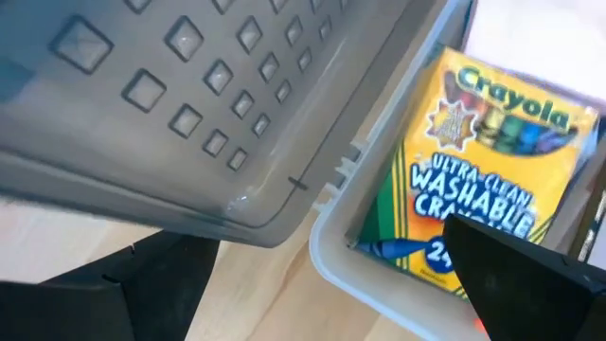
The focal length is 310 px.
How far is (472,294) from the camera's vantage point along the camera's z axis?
0.09 m

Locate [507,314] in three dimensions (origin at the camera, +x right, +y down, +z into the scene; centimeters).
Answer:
(5.1, 3.6, 7.7)

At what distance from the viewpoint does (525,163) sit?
12.8cm

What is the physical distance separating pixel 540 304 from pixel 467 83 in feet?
0.32

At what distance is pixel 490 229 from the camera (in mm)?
88

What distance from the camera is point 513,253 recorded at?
0.07m

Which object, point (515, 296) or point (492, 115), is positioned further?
point (492, 115)

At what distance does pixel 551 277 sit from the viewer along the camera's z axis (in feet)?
0.21

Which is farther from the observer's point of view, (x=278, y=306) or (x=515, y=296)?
(x=278, y=306)

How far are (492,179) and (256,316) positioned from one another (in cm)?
13.2

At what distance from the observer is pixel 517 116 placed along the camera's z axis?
0.13m

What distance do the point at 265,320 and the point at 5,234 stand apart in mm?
154

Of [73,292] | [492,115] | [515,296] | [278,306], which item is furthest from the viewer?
[278,306]

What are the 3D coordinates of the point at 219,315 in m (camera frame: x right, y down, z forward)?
(-0.046, 0.075, 0.161)

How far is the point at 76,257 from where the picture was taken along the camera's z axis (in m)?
0.17

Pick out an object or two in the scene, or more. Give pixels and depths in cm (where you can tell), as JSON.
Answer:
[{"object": "green-and-yellow crayon box", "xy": [472, 170]}, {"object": "end wall", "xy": [327, 236], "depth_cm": 16.4}]

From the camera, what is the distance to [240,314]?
161mm

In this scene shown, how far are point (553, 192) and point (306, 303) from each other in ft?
0.41
